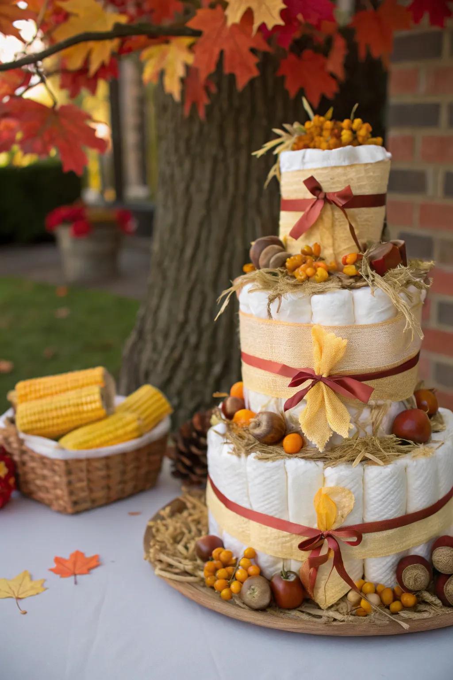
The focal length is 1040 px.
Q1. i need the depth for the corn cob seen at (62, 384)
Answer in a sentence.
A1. Measured from the camera, the corn cob seen at (62, 384) is 1.55 m away.

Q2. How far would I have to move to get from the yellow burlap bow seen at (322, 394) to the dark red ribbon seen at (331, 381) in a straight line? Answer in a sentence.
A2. Taking depth into account, the yellow burlap bow seen at (322, 394) and the dark red ribbon seen at (331, 381) are 0.02 m apart.

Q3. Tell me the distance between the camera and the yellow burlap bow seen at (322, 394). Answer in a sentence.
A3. The yellow burlap bow seen at (322, 394) has a depth from the camera of 1.21 m.

